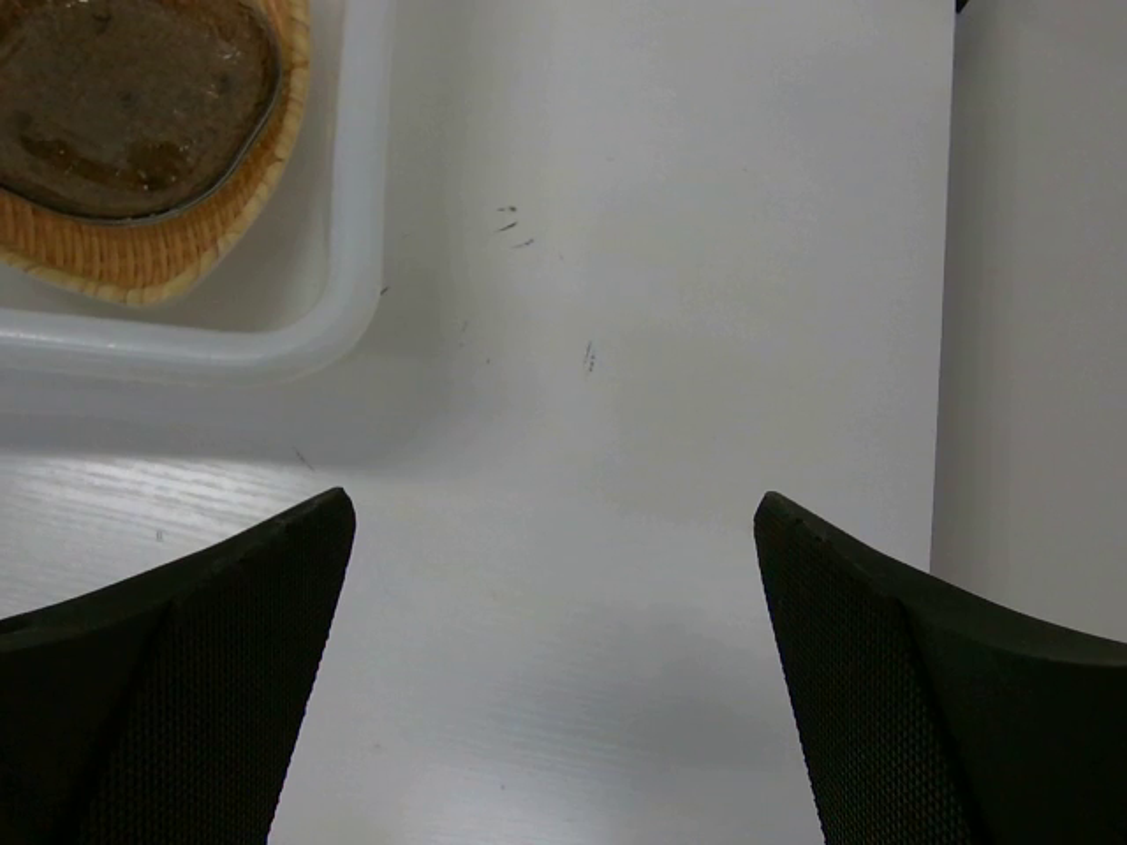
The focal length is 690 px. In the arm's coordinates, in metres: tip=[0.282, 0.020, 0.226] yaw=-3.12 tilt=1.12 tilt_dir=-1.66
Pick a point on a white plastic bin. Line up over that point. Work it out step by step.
White plastic bin: pixel (291, 298)
Spot straight below the gripper: (472, 550)
Gap right in the image ≈ -0.098 m
Gap up in the image ≈ 0.125 m
Image right, in the arm's axes = (cos(yaw), sin(yaw)) = (cos(-3.12), sin(-3.12)) = (-1.000, -0.022)
Image up, in the arm's axes = (-sin(yaw), cos(yaw)) = (0.022, -1.000)
Move = gap right × image right + gap up × image up = -0.098 × (-1.000, -0.022) + 0.125 × (0.022, -1.000) = (0.101, -0.123) m
Target = tip + move = (0.282, 0.020) + (0.101, -0.123) = (0.383, -0.103) m
Distance to move = √(0.101² + (-0.123)²) = 0.159 m
Lined up before moving (within 0.02 m)? 0.159 ≥ 0.02, so no
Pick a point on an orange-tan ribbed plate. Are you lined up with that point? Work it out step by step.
Orange-tan ribbed plate: pixel (147, 263)
Spot straight below the gripper: (472, 550)
Gap right in the image ≈ -0.151 m
Gap up in the image ≈ 0.117 m
Image right, in the arm's axes = (cos(yaw), sin(yaw)) = (cos(-3.12), sin(-3.12)) = (-1.000, -0.022)
Image up, in the arm's axes = (-sin(yaw), cos(yaw)) = (0.022, -1.000)
Move = gap right × image right + gap up × image up = -0.151 × (-1.000, -0.022) + 0.117 × (0.022, -1.000) = (0.154, -0.114) m
Target = tip + move = (0.282, 0.020) + (0.154, -0.114) = (0.436, -0.094) m
Distance to move = √(0.154² + (-0.114)²) = 0.192 m
Lined up (within 0.02 m)? 0.192 ≥ 0.02, so no
